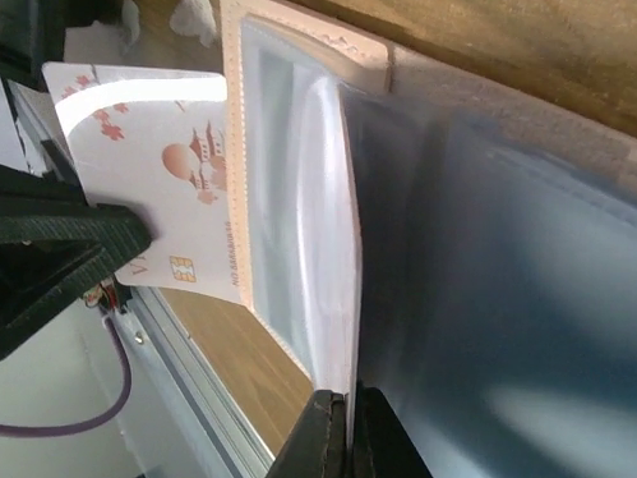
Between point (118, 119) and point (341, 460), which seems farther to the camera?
point (118, 119)

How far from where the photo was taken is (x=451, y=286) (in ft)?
0.298

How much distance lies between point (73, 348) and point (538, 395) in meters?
0.980

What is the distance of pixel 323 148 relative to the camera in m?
0.104

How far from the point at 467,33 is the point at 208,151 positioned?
0.094m

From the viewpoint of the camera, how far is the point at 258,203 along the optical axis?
0.462ft

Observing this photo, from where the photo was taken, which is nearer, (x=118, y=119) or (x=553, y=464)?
(x=553, y=464)

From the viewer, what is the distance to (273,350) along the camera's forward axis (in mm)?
182

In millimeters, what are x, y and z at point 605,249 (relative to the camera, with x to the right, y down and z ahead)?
(38, 1, 64)

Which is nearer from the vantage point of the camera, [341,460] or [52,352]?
[341,460]

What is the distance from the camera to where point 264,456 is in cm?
23.4

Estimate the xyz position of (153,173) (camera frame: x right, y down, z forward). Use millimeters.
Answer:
(-52, -21, 160)

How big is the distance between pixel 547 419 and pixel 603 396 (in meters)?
0.013

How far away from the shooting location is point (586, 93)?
6.3 cm

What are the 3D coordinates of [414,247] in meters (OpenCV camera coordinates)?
(0.019, 0.002, 0.096)

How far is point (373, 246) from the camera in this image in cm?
10.7

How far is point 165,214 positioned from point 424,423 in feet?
0.352

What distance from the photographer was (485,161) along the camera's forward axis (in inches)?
3.02

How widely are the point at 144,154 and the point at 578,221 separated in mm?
129

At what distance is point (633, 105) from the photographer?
59 mm

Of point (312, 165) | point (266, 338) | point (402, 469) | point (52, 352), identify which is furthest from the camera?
point (52, 352)

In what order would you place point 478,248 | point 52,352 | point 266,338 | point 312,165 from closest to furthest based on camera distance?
point 478,248 → point 312,165 → point 266,338 → point 52,352

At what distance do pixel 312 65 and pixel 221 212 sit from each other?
73 mm
